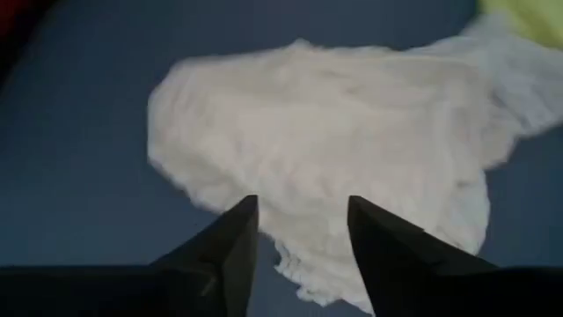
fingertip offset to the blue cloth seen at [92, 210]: Left by 0.212m; down by 0.095m; forward by 0.164m.
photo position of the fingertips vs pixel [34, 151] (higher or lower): Lower.
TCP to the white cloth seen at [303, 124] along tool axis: 0.210m.
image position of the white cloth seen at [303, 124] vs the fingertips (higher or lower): Higher.
